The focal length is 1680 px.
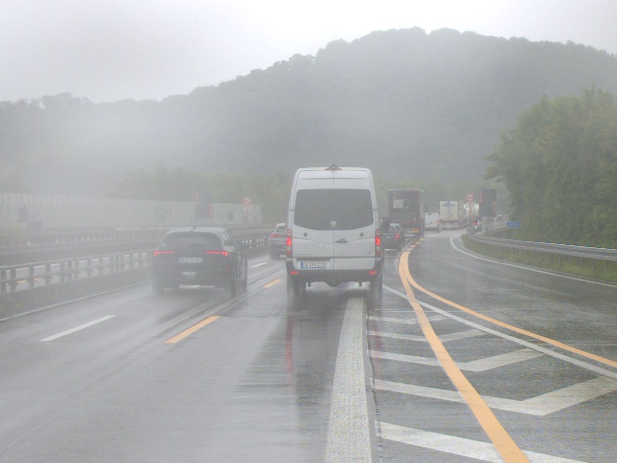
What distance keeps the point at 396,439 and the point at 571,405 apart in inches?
111

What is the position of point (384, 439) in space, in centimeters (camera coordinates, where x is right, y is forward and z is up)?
(54, 1187, -146)

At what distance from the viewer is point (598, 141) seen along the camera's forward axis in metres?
70.0

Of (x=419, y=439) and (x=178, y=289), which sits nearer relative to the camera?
(x=419, y=439)

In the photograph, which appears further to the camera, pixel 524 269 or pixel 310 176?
pixel 524 269

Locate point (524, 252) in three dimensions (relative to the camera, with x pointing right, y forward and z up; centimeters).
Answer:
(899, 6966, -88)

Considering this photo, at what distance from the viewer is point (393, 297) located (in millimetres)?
33071

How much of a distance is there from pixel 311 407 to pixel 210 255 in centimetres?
384

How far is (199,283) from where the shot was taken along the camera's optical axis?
1369 inches

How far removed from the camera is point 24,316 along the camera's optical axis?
26286 mm

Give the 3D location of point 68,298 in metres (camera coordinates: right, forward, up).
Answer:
(-4.29, 30.22, -1.20)

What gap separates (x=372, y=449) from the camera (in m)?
11.4

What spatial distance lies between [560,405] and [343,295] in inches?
766

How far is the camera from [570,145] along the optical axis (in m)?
75.3

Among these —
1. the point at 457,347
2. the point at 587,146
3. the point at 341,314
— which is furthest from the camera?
the point at 587,146

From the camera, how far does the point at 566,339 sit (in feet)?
71.7

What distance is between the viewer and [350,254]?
109 ft

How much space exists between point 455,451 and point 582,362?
760 cm

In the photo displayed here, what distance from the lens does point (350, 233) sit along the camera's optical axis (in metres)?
33.3

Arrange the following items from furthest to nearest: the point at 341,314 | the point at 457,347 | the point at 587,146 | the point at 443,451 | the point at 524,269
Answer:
1. the point at 587,146
2. the point at 524,269
3. the point at 341,314
4. the point at 457,347
5. the point at 443,451

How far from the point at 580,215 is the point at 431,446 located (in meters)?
64.8

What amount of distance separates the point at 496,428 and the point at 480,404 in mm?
1541

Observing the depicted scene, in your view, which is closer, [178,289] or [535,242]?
[178,289]
